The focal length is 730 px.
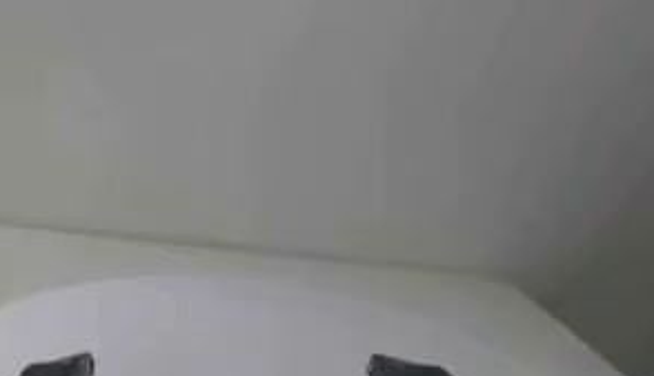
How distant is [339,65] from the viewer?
637mm

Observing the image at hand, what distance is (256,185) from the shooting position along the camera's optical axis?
64.7cm

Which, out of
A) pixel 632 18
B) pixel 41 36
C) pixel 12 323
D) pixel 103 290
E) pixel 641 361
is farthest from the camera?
pixel 641 361

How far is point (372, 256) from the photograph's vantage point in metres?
0.68

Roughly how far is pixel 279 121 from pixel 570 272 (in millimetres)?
306

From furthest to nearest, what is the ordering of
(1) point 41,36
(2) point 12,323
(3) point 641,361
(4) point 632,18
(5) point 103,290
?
1. (3) point 641,361
2. (4) point 632,18
3. (1) point 41,36
4. (5) point 103,290
5. (2) point 12,323

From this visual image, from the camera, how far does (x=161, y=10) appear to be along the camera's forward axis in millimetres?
601

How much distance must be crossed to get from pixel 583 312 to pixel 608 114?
18.5 cm

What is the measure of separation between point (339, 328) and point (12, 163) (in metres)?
0.33

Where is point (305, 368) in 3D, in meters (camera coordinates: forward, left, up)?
(0.430, 0.014, -0.106)

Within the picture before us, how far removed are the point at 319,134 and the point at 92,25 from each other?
0.711ft

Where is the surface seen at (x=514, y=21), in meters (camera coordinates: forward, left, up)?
(0.656, -0.154, 0.141)

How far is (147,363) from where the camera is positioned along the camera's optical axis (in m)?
0.39

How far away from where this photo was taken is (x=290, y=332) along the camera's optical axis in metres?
0.46

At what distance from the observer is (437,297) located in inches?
24.71

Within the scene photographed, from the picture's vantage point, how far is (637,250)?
72.2 cm

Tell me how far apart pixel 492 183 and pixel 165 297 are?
35.2 cm

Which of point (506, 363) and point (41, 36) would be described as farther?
point (41, 36)

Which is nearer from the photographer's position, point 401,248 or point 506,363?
point 506,363

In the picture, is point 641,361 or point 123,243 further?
point 641,361

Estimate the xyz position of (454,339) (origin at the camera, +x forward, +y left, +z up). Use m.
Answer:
(0.469, -0.076, -0.094)

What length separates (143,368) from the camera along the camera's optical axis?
1.273 ft

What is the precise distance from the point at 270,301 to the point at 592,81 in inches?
14.79
